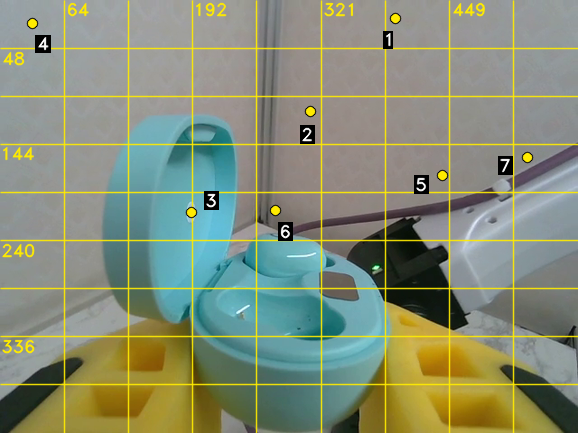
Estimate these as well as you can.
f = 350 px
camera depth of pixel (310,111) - 32.6 inches
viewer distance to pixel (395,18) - 25.9 inches
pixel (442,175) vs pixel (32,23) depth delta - 9.8 inches
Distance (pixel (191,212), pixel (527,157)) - 27.1 inches
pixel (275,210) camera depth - 38.8 inches
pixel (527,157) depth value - 23.8 inches
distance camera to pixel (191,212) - 3.5 inches
